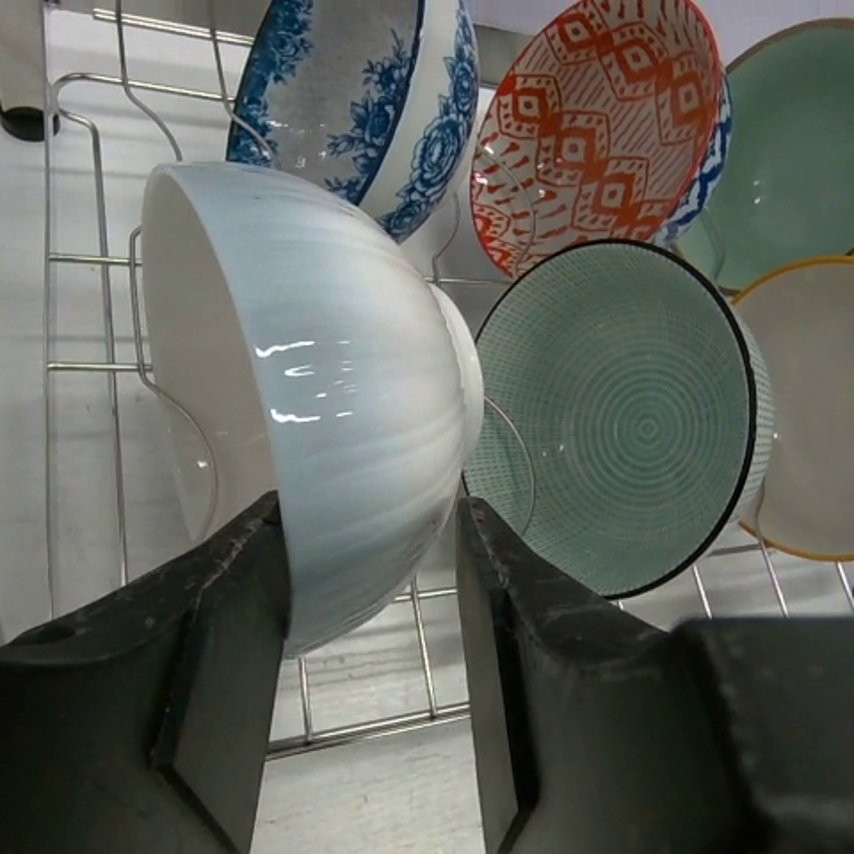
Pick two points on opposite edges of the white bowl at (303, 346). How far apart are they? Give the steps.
Physical span ≈ 9.3 cm
Opposite edges: (274, 174), (368, 618)
Span in the image = √((368 - 274)² + (618 - 174)²) = 454 px
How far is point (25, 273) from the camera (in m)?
0.27
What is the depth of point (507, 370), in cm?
25.1
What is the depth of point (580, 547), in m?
0.23
